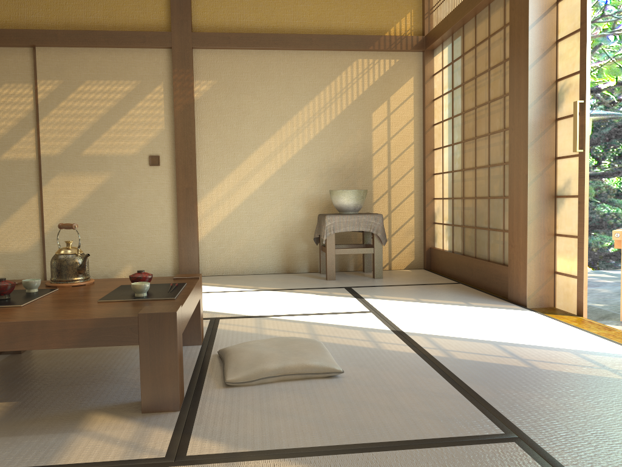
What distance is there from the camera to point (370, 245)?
5194 mm

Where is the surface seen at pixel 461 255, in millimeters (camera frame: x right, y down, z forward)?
(1329, 191, 4763)

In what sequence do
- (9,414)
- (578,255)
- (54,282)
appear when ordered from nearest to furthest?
(9,414) → (54,282) → (578,255)

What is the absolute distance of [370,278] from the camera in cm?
494

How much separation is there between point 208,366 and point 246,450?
2.79ft

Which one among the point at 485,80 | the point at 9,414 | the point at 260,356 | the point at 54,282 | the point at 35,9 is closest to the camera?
the point at 9,414

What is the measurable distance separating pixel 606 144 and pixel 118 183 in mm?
7559

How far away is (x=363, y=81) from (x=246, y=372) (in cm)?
400

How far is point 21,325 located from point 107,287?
682 mm

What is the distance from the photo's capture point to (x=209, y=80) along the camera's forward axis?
5291 mm

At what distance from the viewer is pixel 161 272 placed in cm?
535

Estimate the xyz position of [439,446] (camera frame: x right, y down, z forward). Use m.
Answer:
(0.38, 0.62, 1.57)

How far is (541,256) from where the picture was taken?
139 inches

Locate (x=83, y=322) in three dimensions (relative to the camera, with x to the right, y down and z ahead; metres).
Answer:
(-0.77, 0.30, 1.82)

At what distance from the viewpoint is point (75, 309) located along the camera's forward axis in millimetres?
1987

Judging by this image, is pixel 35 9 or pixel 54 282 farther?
pixel 35 9

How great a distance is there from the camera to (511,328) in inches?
118

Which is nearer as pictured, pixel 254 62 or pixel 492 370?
pixel 492 370

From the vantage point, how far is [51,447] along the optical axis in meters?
1.61

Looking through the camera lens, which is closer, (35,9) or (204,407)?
(204,407)

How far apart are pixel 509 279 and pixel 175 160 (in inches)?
127

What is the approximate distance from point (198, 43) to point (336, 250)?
7.88ft

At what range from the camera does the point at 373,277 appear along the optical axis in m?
4.98
